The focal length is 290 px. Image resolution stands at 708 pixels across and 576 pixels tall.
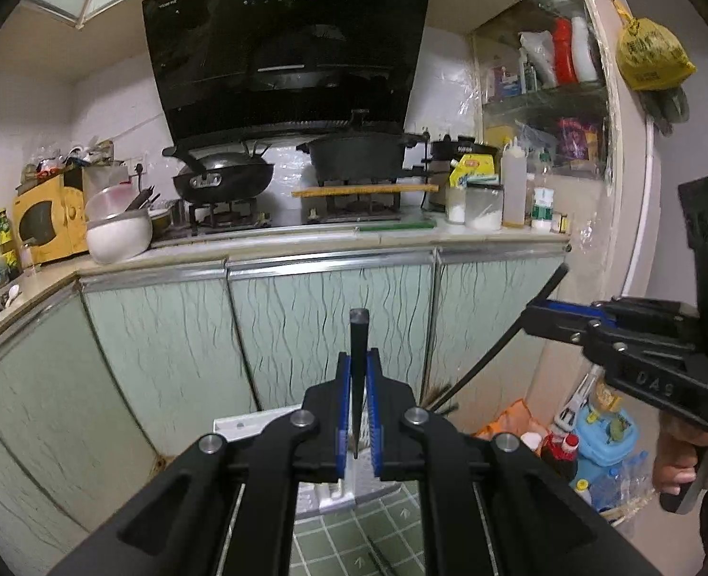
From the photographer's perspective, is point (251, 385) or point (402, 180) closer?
point (251, 385)

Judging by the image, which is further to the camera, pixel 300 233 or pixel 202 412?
pixel 202 412

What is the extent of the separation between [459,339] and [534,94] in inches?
33.76

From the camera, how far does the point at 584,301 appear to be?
0.63 meters

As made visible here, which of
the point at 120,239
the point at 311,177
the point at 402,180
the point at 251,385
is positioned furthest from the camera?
the point at 311,177

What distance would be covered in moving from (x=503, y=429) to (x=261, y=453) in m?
0.88

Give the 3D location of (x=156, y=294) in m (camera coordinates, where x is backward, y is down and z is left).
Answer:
(-0.556, 0.013, 0.451)

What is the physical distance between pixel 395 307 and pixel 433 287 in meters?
0.10

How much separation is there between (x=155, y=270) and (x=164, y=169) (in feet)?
2.27

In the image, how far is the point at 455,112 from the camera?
102.7cm

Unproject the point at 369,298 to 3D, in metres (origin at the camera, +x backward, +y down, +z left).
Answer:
(-0.638, 0.023, -0.034)

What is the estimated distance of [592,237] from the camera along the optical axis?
0.55 m

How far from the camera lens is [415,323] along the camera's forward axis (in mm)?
677

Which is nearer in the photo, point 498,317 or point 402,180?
point 498,317

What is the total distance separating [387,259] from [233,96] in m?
0.78

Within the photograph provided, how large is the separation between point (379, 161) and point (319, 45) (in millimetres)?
450

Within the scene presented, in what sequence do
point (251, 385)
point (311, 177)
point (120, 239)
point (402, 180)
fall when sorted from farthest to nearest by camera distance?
point (311, 177)
point (402, 180)
point (251, 385)
point (120, 239)

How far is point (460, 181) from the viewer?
0.84 m

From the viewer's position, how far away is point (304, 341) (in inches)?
25.72

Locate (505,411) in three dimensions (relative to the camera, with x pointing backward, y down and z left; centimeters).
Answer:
(-74.4, 37.2, -45.9)

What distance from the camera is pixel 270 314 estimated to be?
618mm

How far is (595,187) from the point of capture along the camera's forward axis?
53.3 cm

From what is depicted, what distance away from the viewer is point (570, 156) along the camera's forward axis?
64.5cm
